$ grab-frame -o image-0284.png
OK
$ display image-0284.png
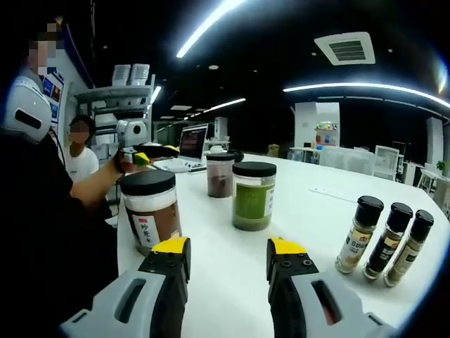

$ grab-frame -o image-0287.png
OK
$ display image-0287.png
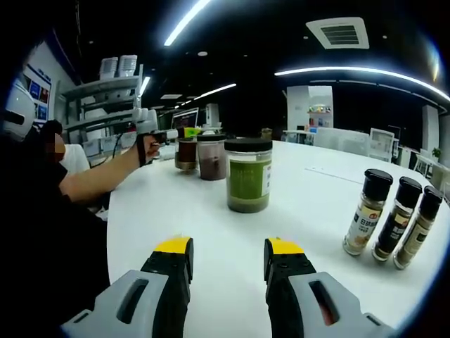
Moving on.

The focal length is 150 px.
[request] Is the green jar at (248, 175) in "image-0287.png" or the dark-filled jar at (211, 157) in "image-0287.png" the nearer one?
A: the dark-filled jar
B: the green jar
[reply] B
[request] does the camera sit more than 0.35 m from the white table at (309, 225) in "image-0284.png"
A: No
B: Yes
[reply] A
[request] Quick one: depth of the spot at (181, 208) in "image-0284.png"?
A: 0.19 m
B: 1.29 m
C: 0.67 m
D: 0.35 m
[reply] D
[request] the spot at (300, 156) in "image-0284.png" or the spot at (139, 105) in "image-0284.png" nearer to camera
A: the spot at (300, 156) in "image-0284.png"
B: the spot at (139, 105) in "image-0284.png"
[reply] B
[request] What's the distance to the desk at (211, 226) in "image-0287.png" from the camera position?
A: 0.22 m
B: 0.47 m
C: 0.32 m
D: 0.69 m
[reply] A
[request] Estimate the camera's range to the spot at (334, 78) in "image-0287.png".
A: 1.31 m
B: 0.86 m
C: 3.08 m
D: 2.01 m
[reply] C
